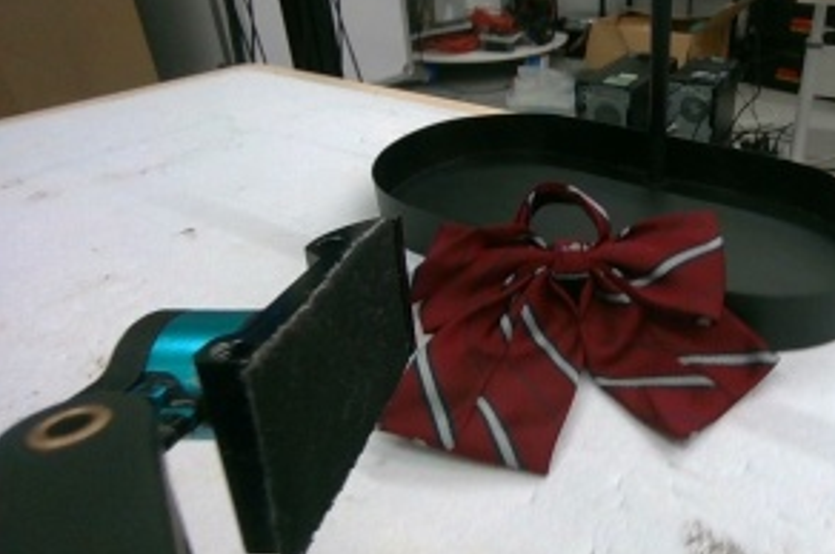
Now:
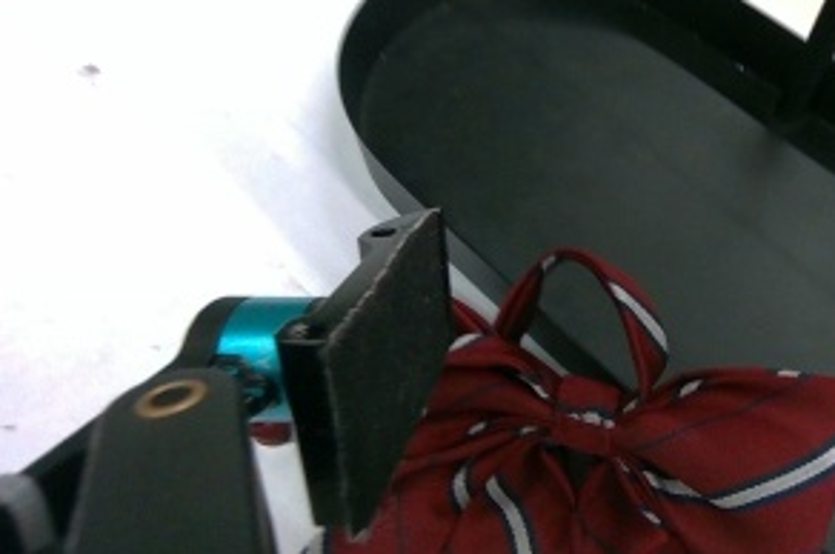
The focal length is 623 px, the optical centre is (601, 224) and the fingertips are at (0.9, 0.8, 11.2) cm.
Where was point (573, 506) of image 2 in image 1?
[577, 315]
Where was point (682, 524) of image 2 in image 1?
[640, 291]
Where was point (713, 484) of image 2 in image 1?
[652, 263]
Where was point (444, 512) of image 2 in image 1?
[498, 340]
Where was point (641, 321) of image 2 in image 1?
[591, 203]
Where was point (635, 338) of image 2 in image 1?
[595, 215]
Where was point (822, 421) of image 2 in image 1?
[704, 230]
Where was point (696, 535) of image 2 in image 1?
[649, 295]
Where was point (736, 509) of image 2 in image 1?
[668, 273]
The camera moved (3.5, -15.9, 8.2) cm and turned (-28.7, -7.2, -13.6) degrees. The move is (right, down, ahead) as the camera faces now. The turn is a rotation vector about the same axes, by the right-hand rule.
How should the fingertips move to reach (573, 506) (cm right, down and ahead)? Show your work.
Same point in image 1: (577, 315)
Lens distortion: small
Corrected for the turn = (577, 315) rotated by (28.7, 7.2, 13.6) degrees = (674, -4)
Parallax in y = -4 − 506 = -510 px
Pixels from centre = -4 − 224 = -228 px
Depth = (focal length × move down − pixels from centre × move ahead) ÷ parallax = (623 × (-15.9) − (-228) × 8.2) ÷ (-510) = (-9905.7 − (-1869.6)) ÷ (-510) = -8036.1 ÷ (-510) = 15.8 cm
Right of the camera = (x − centre x) × depth ÷ focal length = (573 − 601) × 15.8 ÷ 623 = -0.7 cm
Down from the camera = (y − centre y) × depth ÷ focal length = (506 − 224) × 15.8 ÷ 623 = 7.2 cm
From the fingertips = (right, down, depth) − fingertips = (-0.7, 7.2, 15.8) − (0.9, 0.8, 11.2) = (-1.6, 6.4, 4.6) cm
Would the fingertips close on that exact spot? no
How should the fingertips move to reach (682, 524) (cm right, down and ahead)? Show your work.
Same point in image 1: (640, 291)
Lens distortion: small
Corrected for the turn = (640, 291) rotated by (28.7, 7.2, 13.6) degrees = (748, -15)
Parallax in y = -15 − 524 = -539 px
Pixels from centre = -15 − 224 = -239 px
Depth = (focal length × move down − pixels from centre × move ahead) ÷ parallax = (623 × (-15.9) − (-239) × 8.2) ÷ (-539) = (-9905.7 − (-1959.8)) ÷ (-539) = -7945.9 ÷ (-539) = 14.7 cm
Right of the camera = (x − centre x) × depth ÷ focal length = (682 − 601) × 14.7 ÷ 623 = 1.9 cm
Down from the camera = (y − centre y) × depth ÷ focal length = (524 − 224) × 14.7 ÷ 623 = 7.1 cm
From the fingertips = (right, down, depth) − fingertips = (1.9, 7.1, 14.7) − (0.9, 0.8, 11.2) = (1.0, 6.3, 3.5) cm
Would the fingertips close on that exact spot? no
